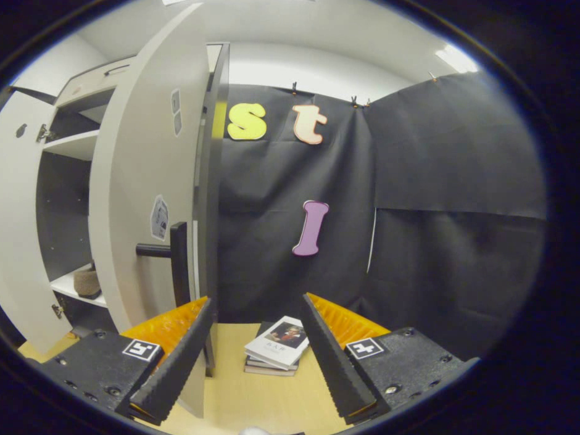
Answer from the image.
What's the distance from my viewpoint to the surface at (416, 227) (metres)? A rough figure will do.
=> 0.74 metres or so.
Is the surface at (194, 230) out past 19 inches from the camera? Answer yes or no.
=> No.
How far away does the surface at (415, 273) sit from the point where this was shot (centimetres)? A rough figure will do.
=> It's 72 centimetres away.
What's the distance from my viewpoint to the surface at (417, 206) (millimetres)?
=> Maybe 735 millimetres.
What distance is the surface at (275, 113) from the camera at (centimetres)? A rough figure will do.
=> Looks like 91 centimetres.
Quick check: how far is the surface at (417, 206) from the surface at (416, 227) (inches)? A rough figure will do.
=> They're about 4 inches apart.
